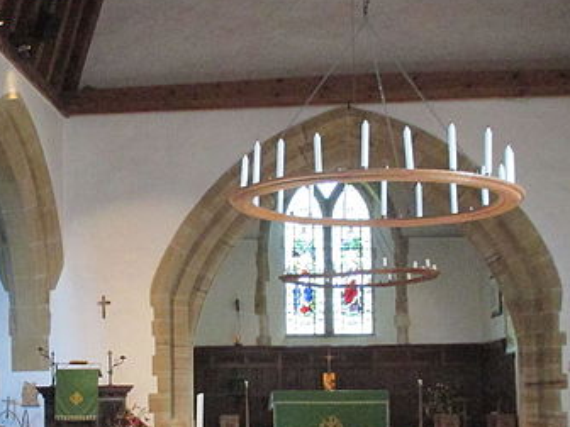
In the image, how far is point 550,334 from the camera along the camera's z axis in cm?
1096

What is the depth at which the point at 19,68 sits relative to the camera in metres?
9.60

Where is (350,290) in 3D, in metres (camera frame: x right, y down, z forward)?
(1.06, 1.27, 18.80)

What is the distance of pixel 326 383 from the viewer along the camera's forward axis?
705 inches

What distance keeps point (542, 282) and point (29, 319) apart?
16.2 ft

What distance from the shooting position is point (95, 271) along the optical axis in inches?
443

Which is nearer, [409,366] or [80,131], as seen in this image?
[80,131]

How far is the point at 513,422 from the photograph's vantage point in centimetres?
1250

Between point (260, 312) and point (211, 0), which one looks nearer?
point (211, 0)

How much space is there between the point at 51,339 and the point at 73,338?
0.73ft

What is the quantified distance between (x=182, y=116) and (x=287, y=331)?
8.33 meters

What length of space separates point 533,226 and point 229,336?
8.71 meters

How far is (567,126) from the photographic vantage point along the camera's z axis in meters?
11.2

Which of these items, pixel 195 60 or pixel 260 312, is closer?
pixel 195 60

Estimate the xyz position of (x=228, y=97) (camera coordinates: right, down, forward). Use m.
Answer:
(-0.56, -1.13, 11.33)

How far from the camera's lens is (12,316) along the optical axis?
36.3ft

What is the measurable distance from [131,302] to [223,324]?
7898 mm

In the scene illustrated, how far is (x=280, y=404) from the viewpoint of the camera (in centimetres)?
1675

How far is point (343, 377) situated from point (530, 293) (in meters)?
7.62

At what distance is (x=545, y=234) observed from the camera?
11077 millimetres

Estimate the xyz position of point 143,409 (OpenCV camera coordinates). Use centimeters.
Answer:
(-137, 190, 1096)
